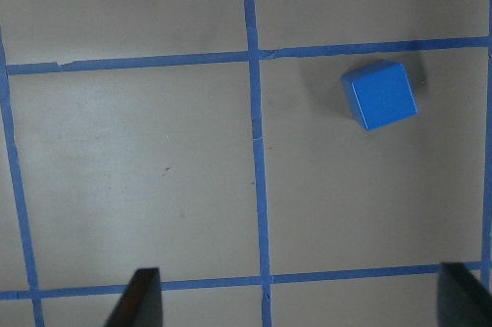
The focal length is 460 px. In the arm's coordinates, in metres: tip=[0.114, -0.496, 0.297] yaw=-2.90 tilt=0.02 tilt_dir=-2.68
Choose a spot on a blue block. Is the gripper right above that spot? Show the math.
Blue block: pixel (381, 101)
Going straight down, the gripper lands at: (268, 137)
Gap right in the picture ≈ 0.099 m
Gap up in the picture ≈ 0.038 m
Picture right, in the arm's axes = (cos(yaw), sin(yaw)) = (cos(-2.90), sin(-2.90)) = (-0.971, -0.239)
Picture up, in the arm's axes = (-sin(yaw), cos(yaw)) = (0.239, -0.971)
Move = gap right × picture right + gap up × picture up = 0.099 × (-0.971, -0.239) + 0.038 × (0.239, -0.971) = (-0.087, -0.061) m
Goal = tip + move = (0.114, -0.496) + (-0.087, -0.061) = (0.027, -0.557) m
Distance to move = √((-0.087)² + (-0.061)²) = 0.106 m
Lined up (within 0.02 m)? 0.106 ≥ 0.02, so no
